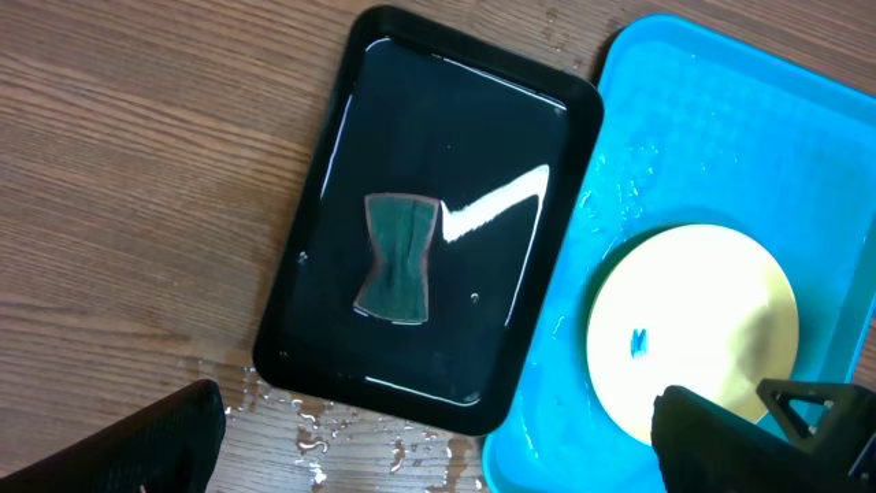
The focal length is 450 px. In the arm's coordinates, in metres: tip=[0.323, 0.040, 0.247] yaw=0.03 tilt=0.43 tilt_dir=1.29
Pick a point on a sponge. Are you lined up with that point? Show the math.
Sponge: pixel (398, 258)
Going straight down, the gripper lands at: (394, 279)
Offset right in the image ~ 0.002 m
Offset up in the image ~ 0.016 m
Image right, in the arm's axes = (cos(yaw), sin(yaw)) = (cos(0.03), sin(0.03)) = (1.000, 0.030)
Image up, in the arm's axes = (-sin(yaw), cos(yaw)) = (-0.030, 1.000)
Move = offset right * image right + offset up * image up = 0.002 * (1.000, 0.030) + 0.016 * (-0.030, 1.000) = (0.002, 0.016) m
Goal = tip + move = (0.323, 0.040) + (0.002, 0.016) = (0.325, 0.056) m
Length of the move = sqrt(0.002**2 + 0.016**2) = 0.016 m
Lined up (within 0.02 m)? 0.016 < 0.02, so yes
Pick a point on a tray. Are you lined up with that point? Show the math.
Tray: pixel (712, 82)
Going straight down, the gripper lands at: (394, 279)
Offset right in the image ~ 0.262 m
Offset up in the image ~ 0.160 m
Image right, in the arm's axes = (cos(yaw), sin(yaw)) = (cos(0.03), sin(0.03)) = (1.000, 0.030)
Image up, in the arm's axes = (-sin(yaw), cos(yaw)) = (-0.030, 1.000)
Move = offset right * image right + offset up * image up = 0.262 * (1.000, 0.030) + 0.160 * (-0.030, 1.000) = (0.257, 0.168) m
Goal = tip + move = (0.323, 0.040) + (0.257, 0.168) = (0.580, 0.208) m
Length of the move = sqrt(0.257**2 + 0.168**2) = 0.307 m
Lined up (within 0.02 m)? 0.307 >= 0.02, so no
